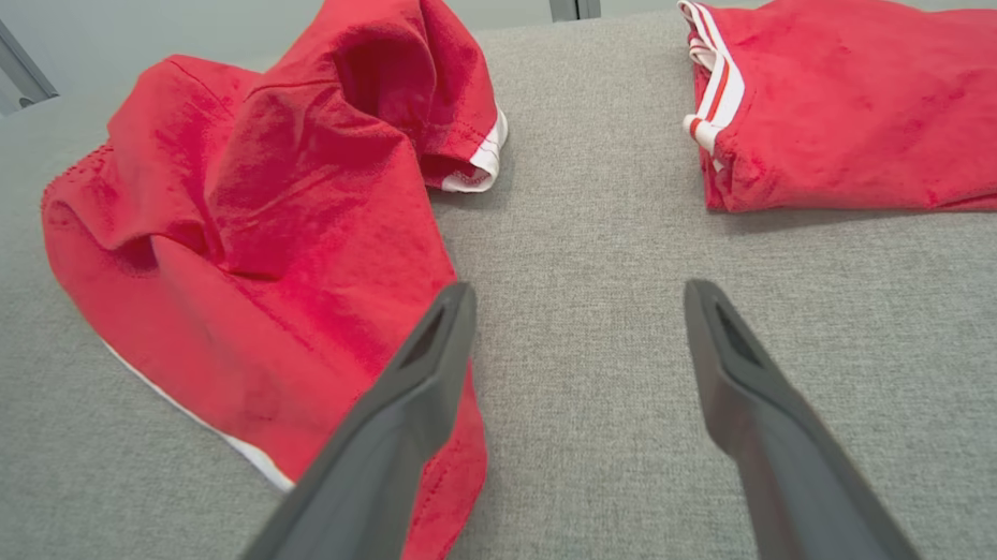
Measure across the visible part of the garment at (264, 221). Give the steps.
Actual size: about 21.0 cm
Opposite edges: (139, 374), (443, 4)
Size in pixels = sqrt((443 - 139)^2 + (374 - 4)^2) = 479 px
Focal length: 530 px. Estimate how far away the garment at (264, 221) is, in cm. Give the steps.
Depth = focal length * actual size / size in pixels = 530 * 21.0 / 479 = 23.2 cm
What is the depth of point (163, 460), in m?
0.200
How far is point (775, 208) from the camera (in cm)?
23.3
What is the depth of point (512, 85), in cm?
34.8
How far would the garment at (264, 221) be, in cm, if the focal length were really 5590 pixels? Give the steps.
Depth = focal length * actual size / size in pixels = 5590 * 21.0 / 479 = 245.1 cm
